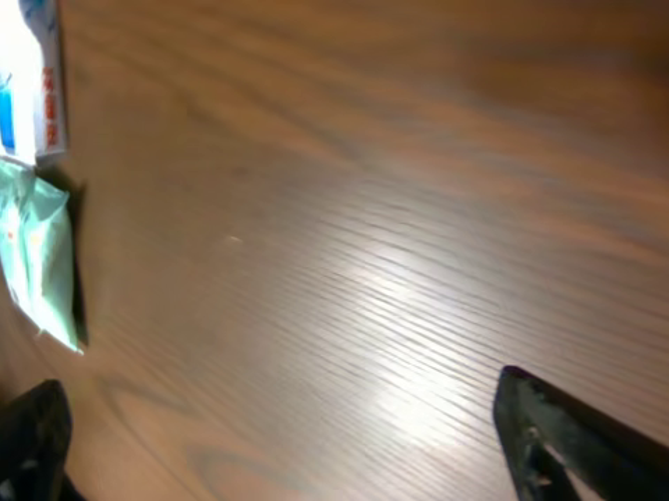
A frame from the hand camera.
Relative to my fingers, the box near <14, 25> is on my left.
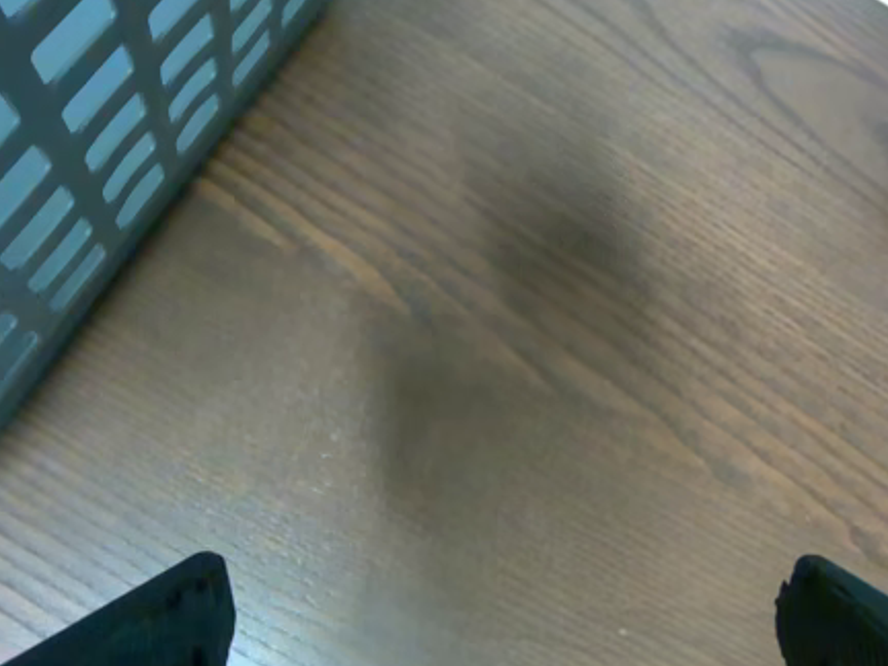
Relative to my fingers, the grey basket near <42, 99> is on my left.
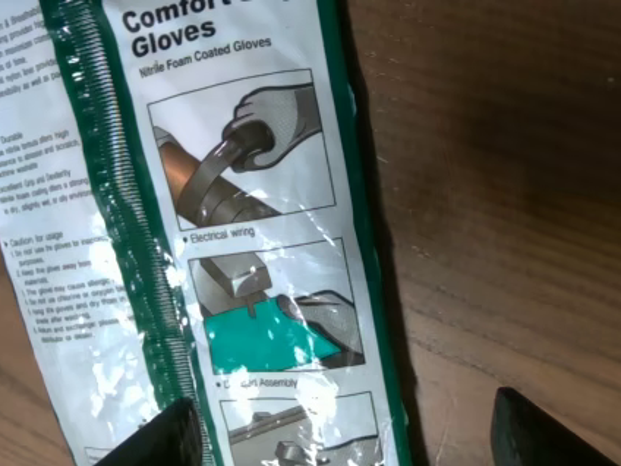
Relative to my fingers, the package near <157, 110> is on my left.
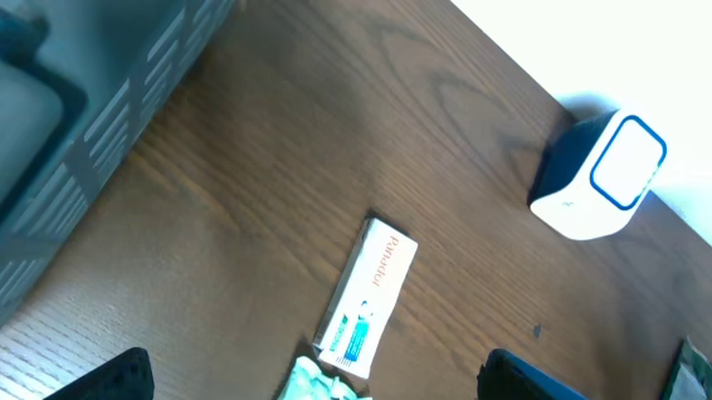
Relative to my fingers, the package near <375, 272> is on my right.
